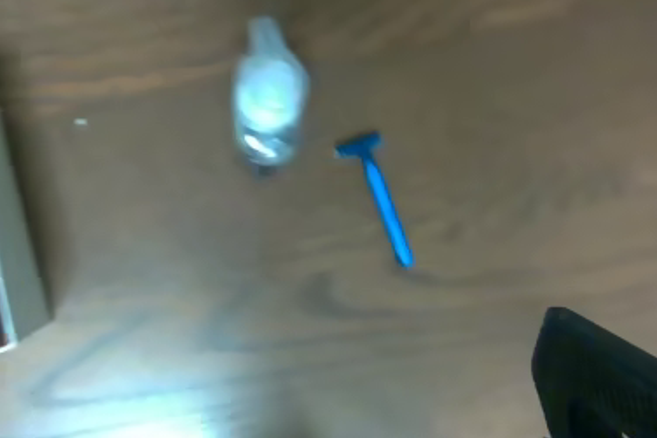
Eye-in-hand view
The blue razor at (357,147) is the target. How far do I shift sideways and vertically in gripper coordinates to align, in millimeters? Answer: right 87 millimeters / down 136 millimeters
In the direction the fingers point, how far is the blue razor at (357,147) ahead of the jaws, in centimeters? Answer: 37.3 centimeters
